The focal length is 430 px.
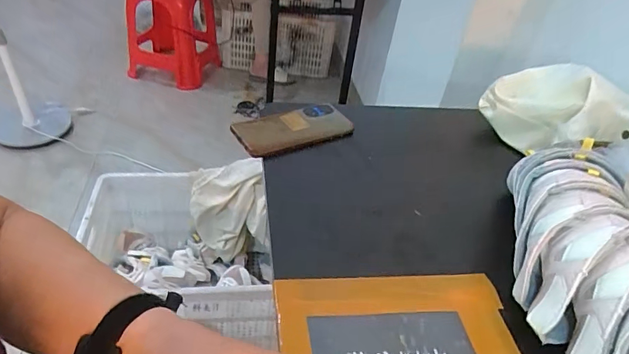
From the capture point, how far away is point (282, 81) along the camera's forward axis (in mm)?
2143

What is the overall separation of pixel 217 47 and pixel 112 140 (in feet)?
2.477

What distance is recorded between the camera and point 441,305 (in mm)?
413

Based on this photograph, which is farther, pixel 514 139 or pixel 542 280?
pixel 514 139

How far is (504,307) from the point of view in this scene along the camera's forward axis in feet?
1.387

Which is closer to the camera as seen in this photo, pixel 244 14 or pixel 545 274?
pixel 545 274

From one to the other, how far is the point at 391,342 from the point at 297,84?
1.982 meters

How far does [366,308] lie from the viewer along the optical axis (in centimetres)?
39.8

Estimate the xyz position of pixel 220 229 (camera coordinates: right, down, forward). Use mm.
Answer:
(-261, 146, 1173)

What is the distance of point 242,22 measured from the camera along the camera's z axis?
6.625ft

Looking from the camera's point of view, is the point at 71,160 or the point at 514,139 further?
the point at 71,160

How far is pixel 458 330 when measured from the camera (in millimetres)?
391

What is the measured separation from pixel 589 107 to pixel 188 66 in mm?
1686

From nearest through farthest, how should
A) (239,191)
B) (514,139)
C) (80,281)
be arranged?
(80,281), (514,139), (239,191)

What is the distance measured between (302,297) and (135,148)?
149.6 cm

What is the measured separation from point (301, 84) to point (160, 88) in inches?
27.74

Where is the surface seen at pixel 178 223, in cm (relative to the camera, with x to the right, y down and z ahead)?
(-38.7, 13.1, 119.8)

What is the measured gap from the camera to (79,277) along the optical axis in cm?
30.6

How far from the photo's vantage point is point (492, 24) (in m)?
1.023

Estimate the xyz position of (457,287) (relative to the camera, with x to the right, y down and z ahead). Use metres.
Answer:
(0.142, 0.111, 0.434)

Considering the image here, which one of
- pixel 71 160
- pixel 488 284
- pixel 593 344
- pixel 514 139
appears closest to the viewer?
pixel 593 344

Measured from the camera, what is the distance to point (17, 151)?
1.690 meters

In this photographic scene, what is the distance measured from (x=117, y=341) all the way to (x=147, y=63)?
6.702 ft
